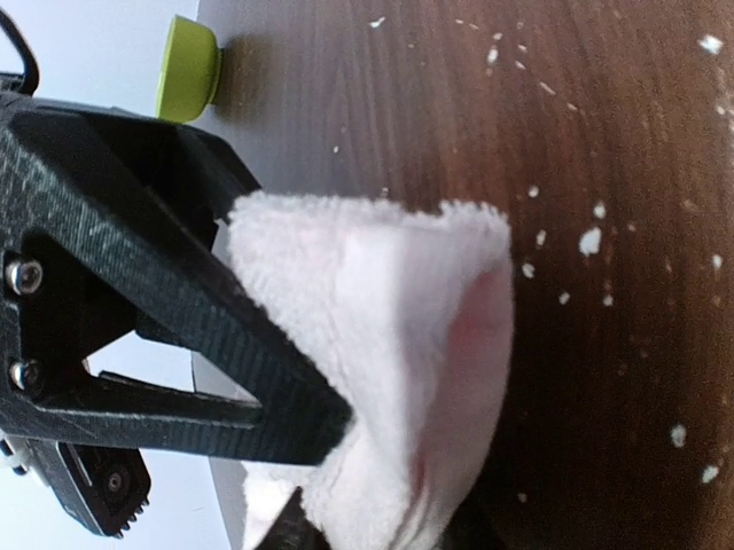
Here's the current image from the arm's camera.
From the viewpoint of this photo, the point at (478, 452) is 63 mm away.
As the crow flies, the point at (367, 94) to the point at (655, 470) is 130 mm.
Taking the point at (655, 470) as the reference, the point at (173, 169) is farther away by 42 mm.
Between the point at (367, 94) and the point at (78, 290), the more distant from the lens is the point at (367, 94).
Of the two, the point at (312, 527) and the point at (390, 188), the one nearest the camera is the point at (312, 527).
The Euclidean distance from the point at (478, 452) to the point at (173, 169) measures 104 mm.
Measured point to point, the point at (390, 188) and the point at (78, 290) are 86 mm apart.
